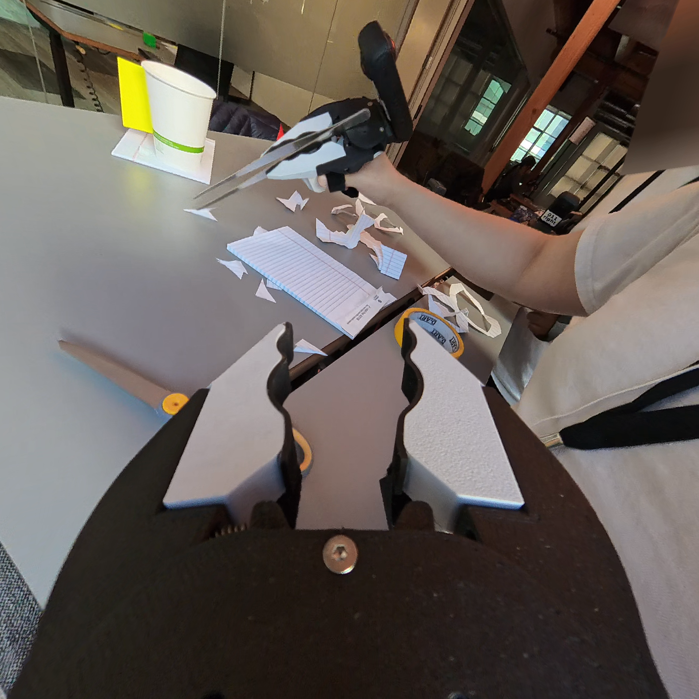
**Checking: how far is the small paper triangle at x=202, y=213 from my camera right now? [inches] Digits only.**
16.2

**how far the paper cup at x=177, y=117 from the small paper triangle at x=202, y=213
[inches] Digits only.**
5.6

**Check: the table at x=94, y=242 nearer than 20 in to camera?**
Yes.

